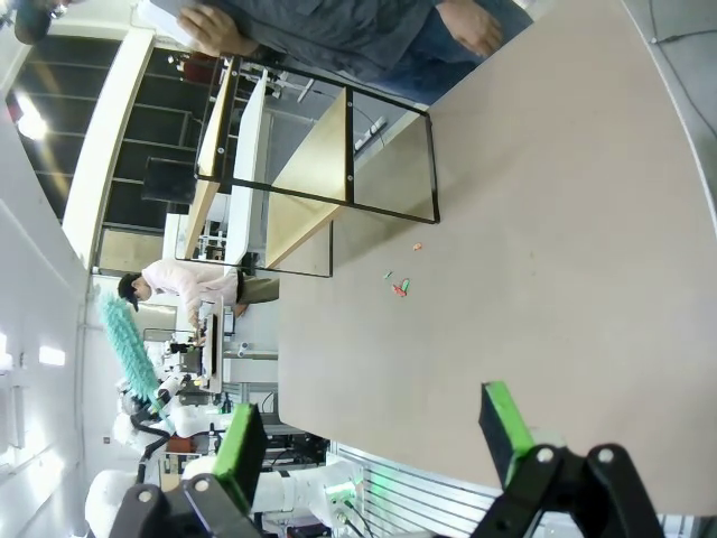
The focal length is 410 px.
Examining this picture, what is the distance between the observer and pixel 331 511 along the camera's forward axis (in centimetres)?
95.4

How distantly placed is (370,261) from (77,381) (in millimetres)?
5540

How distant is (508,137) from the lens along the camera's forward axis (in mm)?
489

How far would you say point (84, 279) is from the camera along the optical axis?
4682 mm

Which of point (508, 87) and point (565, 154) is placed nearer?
point (565, 154)

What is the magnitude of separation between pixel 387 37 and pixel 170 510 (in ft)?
2.483

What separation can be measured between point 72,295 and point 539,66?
531.6 centimetres

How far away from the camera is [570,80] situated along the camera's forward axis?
39.4cm

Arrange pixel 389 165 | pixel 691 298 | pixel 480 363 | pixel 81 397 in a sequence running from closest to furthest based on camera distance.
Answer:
pixel 691 298 → pixel 480 363 → pixel 389 165 → pixel 81 397

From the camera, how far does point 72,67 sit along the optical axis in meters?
4.296

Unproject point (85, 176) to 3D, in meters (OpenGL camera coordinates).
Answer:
(-3.737, 1.372, -4.502)

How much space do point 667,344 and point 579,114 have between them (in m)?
0.267

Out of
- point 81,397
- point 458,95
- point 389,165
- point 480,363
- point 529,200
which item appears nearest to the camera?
point 529,200

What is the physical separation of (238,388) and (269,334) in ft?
5.352

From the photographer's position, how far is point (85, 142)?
449.4 centimetres

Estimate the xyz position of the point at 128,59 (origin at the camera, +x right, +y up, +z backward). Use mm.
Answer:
(-3523, 3309, -4803)

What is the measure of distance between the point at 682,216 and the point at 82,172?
6.022 metres

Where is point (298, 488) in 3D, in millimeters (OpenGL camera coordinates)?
(-161, -560, -963)

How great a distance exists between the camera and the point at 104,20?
167.69 inches

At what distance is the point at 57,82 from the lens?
164.60 inches

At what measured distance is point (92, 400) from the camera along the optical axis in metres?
4.649

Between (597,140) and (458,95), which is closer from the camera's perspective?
(597,140)

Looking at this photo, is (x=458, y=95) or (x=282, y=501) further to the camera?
(x=282, y=501)
